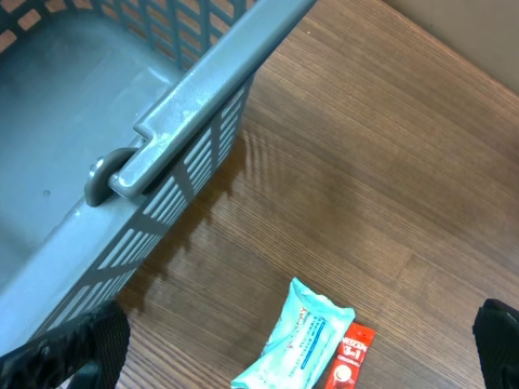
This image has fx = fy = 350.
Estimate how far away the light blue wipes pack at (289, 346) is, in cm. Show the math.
Real size ≈ 6.2 cm
Endpoints: (271, 335), (324, 367)
Apparent size = √((324 − 271)² + (367 − 335)²) = 62 px
Distance from the camera = focal length × real size ÷ apparent size = 350 × 6.2 ÷ 62 = 35.0 cm
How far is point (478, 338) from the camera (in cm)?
9.5
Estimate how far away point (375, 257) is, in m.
0.409
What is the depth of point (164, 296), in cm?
36.1
